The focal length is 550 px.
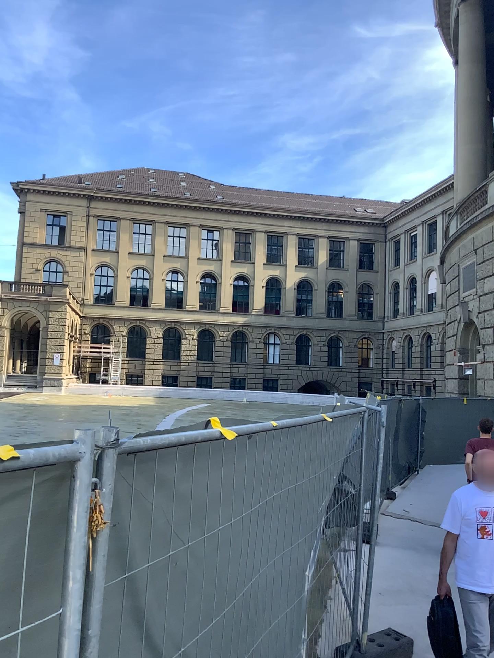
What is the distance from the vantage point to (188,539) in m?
1.89

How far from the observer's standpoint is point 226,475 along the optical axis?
2086 mm

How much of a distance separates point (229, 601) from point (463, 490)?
6.84 ft

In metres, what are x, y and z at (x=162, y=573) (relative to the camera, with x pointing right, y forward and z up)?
(-0.28, 1.85, -0.85)

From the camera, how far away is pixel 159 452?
5.02ft

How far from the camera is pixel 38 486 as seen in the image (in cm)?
111

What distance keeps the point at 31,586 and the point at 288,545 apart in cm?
178

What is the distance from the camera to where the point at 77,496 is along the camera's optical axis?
1.12 m

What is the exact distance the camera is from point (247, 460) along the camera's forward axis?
87.1 inches

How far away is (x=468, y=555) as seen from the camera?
364 cm

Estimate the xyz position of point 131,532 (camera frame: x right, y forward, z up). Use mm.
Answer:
(-305, 1454, -559)

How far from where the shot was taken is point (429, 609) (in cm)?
378

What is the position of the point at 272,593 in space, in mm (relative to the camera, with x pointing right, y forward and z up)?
(142, 2902, -1443)

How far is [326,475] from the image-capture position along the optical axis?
3219mm
